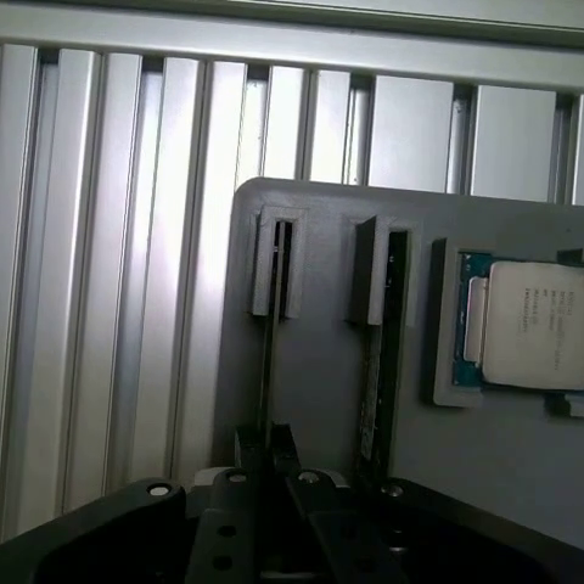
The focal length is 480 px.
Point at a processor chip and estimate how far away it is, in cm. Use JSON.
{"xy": [542, 304], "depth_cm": 15.9}
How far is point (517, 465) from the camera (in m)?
0.171
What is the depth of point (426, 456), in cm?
17.1
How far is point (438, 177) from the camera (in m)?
0.180
